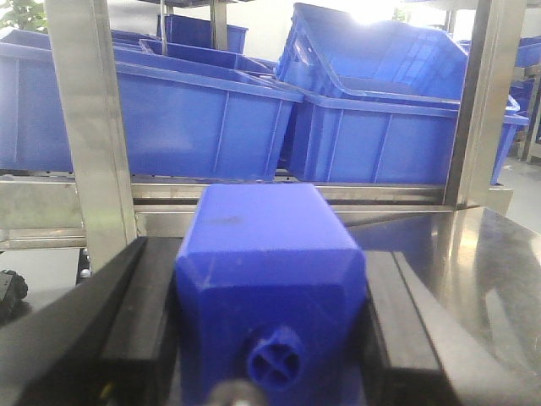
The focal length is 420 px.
### How far into the scene is the point at column 254, row 376, counting from the camera in inches?
I'd estimate 3.5 inches.

### Please tell me the depth of the point at column 196, row 370 as seen from the camera. In inches, please.
Roughly 3.7 inches.

### whether the point at column 84, row 19 is farther from the viewer than the point at column 276, row 225
Yes

### What's the depth to the point at column 434, row 193 in inches?
I'd say 32.3 inches.

### Give the depth of the point at column 502, row 23 relative to the camera. In inches, please.
Depth: 26.2 inches.

### Quick check: how far is the point at column 254, row 376 from the point at column 502, row 23 in inches?
Straight line: 29.6 inches.

### Does the point at column 377, row 266 lie beyond 2.1 inches of the camera?
Yes

